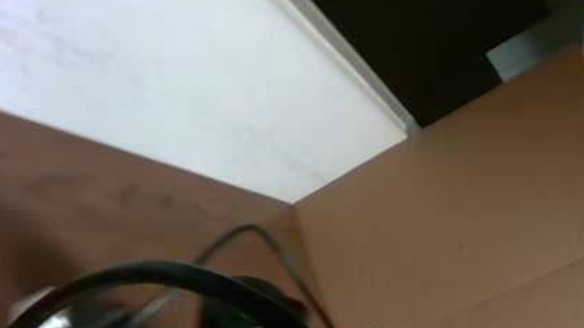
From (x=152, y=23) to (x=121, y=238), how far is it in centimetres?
30.4

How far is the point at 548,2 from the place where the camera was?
0.975 meters

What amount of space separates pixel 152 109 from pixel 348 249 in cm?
59.3

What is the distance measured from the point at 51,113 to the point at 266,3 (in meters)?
0.327

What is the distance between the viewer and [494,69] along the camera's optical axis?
1097 mm

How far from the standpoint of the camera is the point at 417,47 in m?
0.996

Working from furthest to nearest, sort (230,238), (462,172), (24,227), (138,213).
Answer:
(462,172) > (230,238) > (138,213) > (24,227)

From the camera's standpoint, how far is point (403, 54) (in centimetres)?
100.5

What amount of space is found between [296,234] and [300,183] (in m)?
0.136

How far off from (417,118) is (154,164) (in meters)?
0.653

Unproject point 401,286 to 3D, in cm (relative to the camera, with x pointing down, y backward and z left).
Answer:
(28.1, -101.3, -25.3)

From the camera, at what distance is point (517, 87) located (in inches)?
38.62

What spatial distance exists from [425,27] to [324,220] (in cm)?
51.5

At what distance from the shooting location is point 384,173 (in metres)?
1.099

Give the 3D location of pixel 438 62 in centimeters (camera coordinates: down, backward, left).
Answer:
(-23.6, -104.7, -34.2)

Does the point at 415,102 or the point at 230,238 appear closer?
the point at 230,238

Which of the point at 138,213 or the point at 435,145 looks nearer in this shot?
the point at 138,213

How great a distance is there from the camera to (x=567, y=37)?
1.072 m

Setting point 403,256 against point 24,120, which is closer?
point 24,120

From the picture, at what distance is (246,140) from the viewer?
2.869ft

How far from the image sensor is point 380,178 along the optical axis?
1103mm

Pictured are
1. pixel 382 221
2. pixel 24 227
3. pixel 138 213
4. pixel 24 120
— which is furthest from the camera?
pixel 382 221

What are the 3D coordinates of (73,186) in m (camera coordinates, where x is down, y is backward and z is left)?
(0.032, -0.661, 0.294)
